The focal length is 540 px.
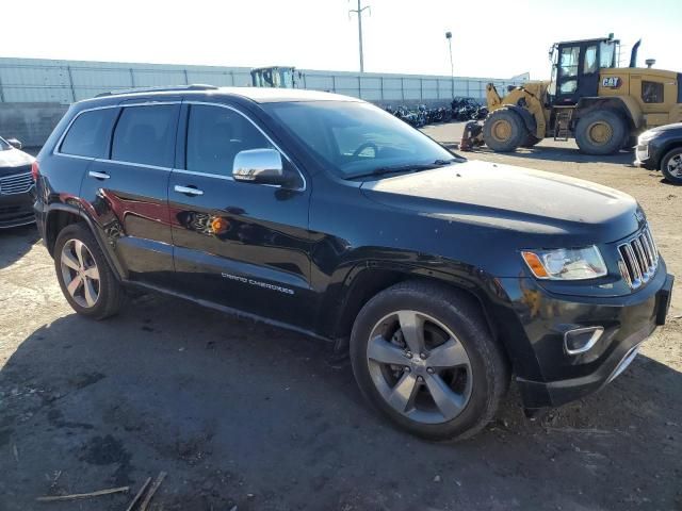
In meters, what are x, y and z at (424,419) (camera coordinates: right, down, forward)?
(0.44, 0.87, 2.87)

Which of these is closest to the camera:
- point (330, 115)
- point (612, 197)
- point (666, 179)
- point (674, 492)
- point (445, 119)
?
point (674, 492)

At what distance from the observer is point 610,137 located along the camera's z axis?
1502 cm

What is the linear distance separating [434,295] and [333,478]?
102cm

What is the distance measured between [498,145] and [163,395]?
15614mm

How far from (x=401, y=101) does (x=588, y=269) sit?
41719mm

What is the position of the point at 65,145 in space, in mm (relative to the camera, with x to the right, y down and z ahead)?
(-2371, -949, 4672)

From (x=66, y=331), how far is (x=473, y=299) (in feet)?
11.4

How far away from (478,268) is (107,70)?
31187 mm

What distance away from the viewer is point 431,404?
2961mm

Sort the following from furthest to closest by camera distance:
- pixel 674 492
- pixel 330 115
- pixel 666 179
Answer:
1. pixel 666 179
2. pixel 330 115
3. pixel 674 492

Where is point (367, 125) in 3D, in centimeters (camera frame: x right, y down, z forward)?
(19, -94, 389)

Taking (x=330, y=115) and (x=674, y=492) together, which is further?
(x=330, y=115)

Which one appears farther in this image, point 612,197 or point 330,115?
point 330,115

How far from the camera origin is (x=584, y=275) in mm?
2490

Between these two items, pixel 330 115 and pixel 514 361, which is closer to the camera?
pixel 514 361

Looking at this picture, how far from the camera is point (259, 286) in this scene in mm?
3344

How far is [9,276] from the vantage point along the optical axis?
19.5 feet

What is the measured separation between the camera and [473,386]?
2.66m

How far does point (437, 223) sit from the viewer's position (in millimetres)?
2666

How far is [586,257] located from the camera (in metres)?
2.50

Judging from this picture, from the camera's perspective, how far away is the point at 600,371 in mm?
2576

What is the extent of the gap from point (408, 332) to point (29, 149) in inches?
883
